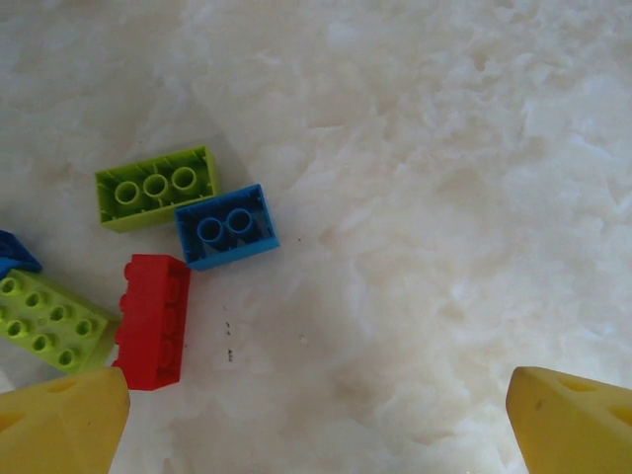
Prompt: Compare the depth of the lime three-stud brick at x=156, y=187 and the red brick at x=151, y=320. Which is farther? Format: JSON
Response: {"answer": "lime three-stud brick"}

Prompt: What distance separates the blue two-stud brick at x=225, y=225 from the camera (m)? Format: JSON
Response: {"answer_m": 0.208}

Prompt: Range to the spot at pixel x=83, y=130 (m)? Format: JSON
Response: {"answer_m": 0.244}

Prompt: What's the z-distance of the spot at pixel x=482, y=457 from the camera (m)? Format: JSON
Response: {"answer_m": 0.192}

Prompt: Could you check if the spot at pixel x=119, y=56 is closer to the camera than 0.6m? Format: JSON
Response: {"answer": true}

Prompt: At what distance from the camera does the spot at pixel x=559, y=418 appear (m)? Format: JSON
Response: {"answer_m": 0.076}

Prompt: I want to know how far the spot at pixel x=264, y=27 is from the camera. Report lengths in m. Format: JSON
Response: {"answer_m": 0.257}

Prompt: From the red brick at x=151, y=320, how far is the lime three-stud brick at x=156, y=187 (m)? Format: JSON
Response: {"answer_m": 0.076}

